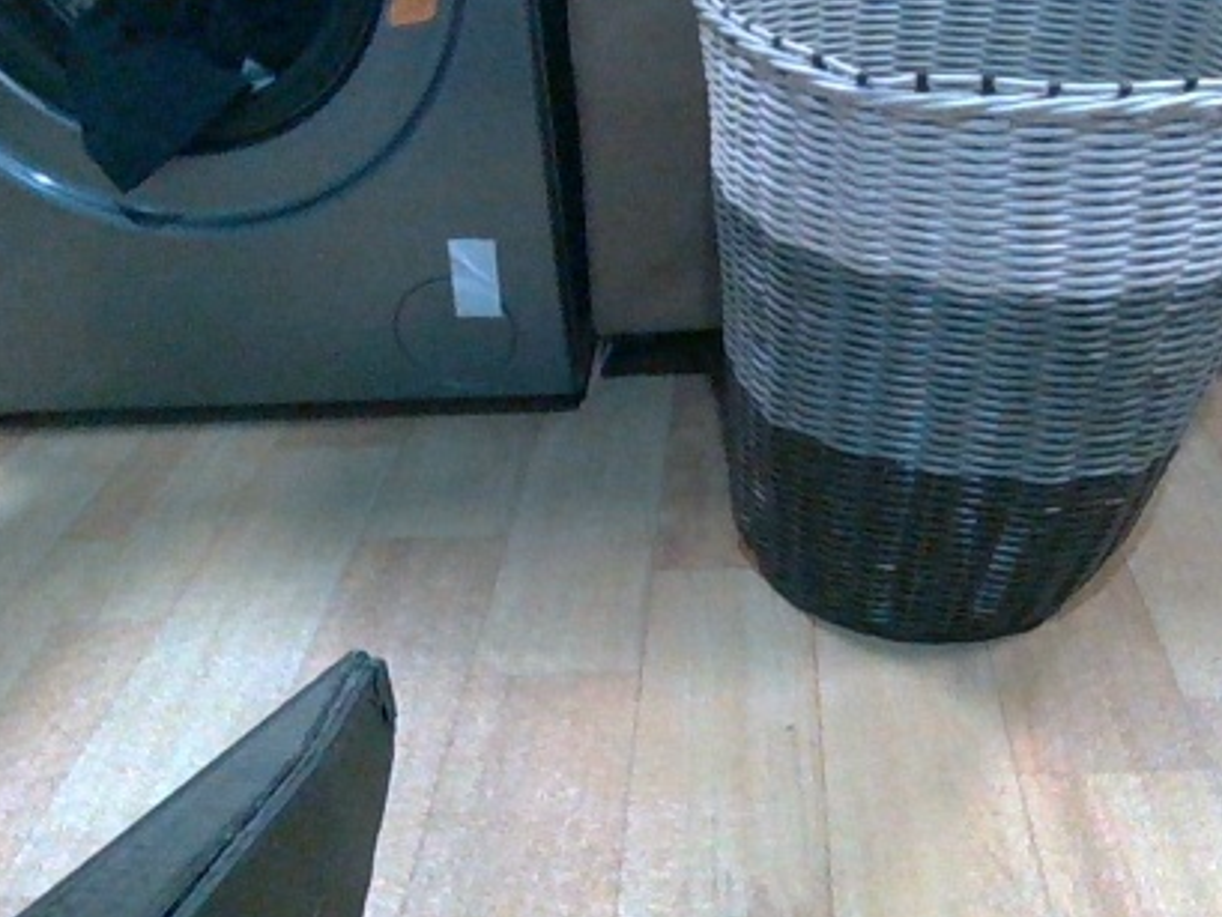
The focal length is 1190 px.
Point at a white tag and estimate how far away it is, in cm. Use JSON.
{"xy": [470, 255], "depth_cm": 100.9}
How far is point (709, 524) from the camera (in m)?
0.98
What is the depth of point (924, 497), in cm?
77.3
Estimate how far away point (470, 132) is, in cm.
95.4
